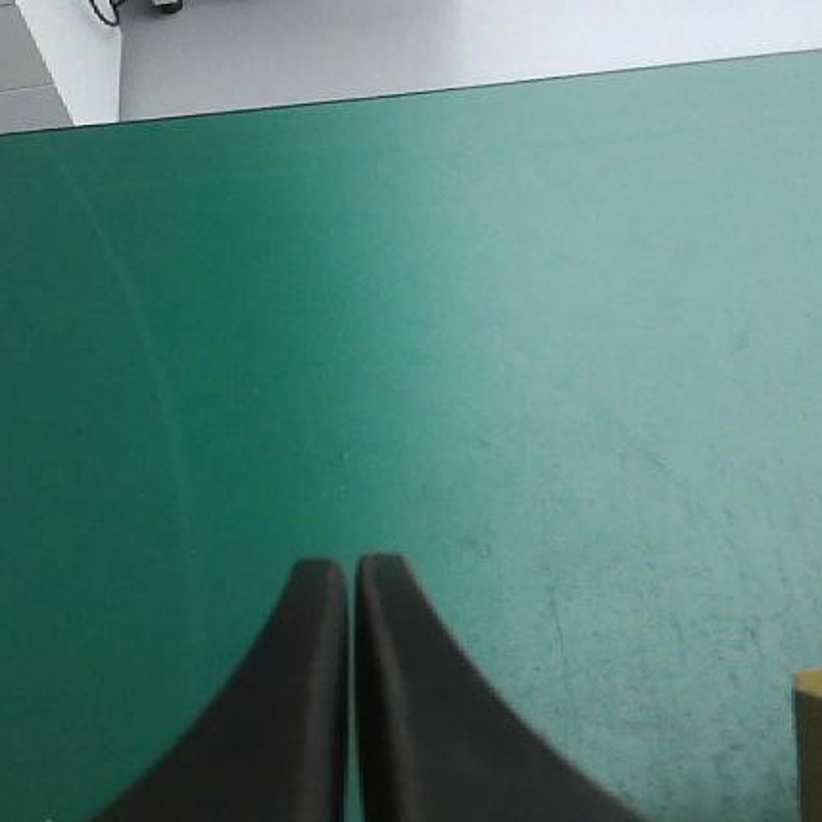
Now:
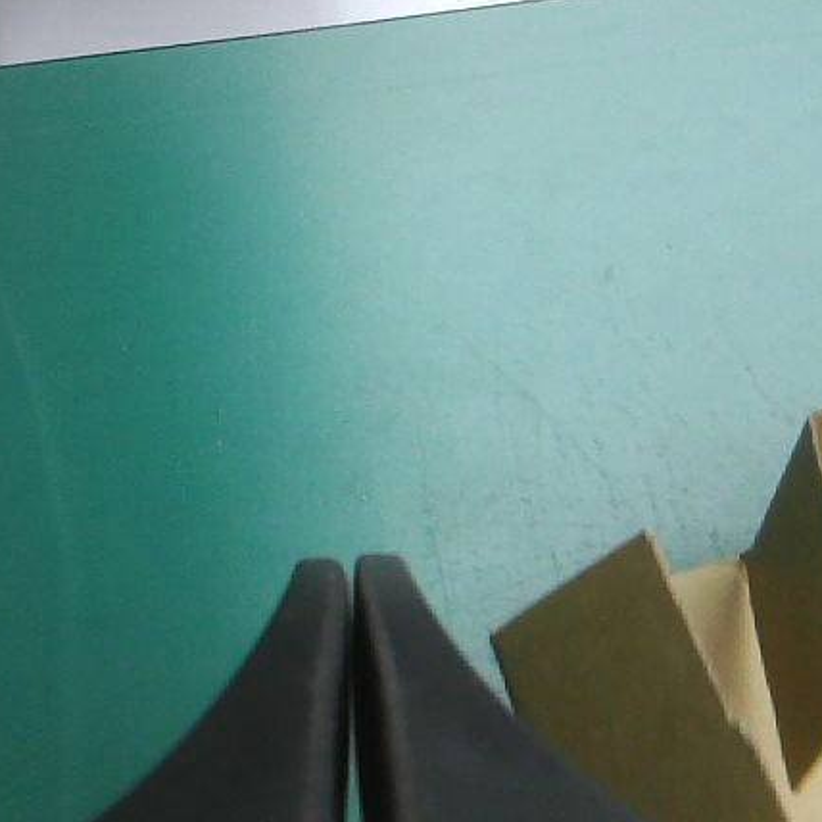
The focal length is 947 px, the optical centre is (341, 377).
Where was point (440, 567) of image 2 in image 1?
[559, 627]
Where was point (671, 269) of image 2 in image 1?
[808, 339]
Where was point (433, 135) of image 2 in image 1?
[563, 195]
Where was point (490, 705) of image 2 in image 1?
on the gripper
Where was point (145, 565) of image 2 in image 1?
[266, 602]
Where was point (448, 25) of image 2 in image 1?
[582, 88]
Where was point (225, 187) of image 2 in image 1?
[357, 238]
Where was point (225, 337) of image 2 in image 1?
[351, 383]
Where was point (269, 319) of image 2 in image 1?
[395, 369]
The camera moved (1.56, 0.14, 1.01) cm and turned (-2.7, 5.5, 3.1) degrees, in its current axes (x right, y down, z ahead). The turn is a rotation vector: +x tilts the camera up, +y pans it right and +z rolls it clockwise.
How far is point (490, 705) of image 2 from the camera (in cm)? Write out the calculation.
Match in image 1: it moves with the camera, so can't triangulate
Estimated depth ~ 8.3 cm
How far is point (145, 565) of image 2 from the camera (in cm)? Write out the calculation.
Match in image 1: (266, 602)
Lens distortion: small
Without the rotation = (266, 602) rotated by (2.7, -5.5, -3.1) degrees = (186, 564)
Disparity in x = 186 - 145 = 41 px
Pixels from centre = 186 - 341 = -155 px
Depth = (focal length * move right - pixels from centre * move ahead) / disparity = (947 * 1.56 - (-155) * 1.01) / 41 = (1477.32 - (-156.55)) / 41 = 1633.87 / 41 = 39.9 cm
